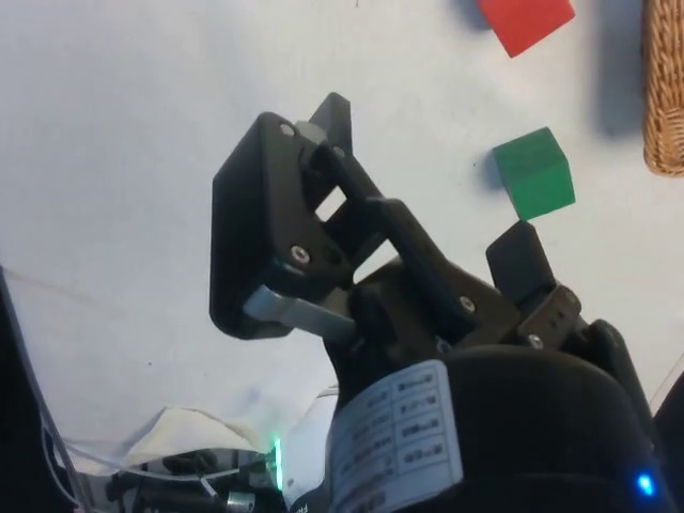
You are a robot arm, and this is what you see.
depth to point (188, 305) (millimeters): 671
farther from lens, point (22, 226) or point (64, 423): point (64, 423)
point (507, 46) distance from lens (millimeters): 452
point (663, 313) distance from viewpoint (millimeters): 766
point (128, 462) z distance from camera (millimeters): 835
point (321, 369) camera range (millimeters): 770
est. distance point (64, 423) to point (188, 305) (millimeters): 262
